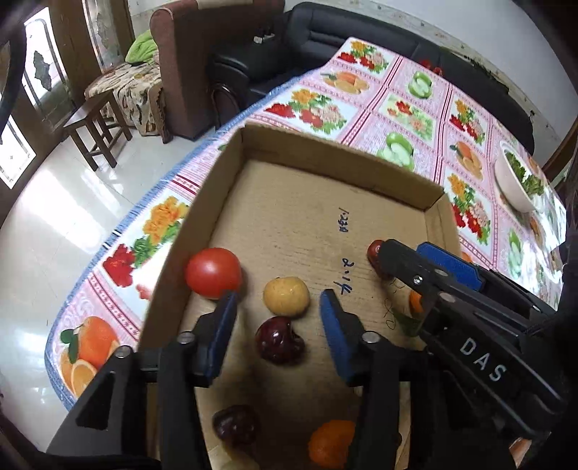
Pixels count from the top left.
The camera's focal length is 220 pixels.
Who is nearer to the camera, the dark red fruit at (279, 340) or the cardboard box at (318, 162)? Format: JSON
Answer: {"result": "dark red fruit"}
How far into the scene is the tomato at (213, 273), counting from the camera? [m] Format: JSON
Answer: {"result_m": 0.122}
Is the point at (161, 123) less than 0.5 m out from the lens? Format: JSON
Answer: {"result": false}
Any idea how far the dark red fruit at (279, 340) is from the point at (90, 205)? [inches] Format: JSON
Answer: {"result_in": 63.7}
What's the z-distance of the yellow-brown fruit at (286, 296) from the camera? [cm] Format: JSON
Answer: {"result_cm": 12.6}
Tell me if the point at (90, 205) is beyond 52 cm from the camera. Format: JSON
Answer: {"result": true}
